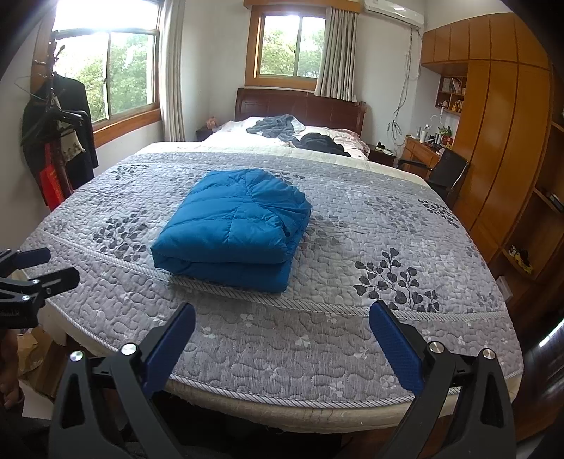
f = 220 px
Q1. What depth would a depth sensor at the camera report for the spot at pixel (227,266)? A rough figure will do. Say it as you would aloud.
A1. thirty-two centimetres

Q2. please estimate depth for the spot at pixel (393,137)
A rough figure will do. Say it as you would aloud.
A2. two hundred sixty-eight centimetres

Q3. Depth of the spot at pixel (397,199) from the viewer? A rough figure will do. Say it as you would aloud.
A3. sixty-five centimetres

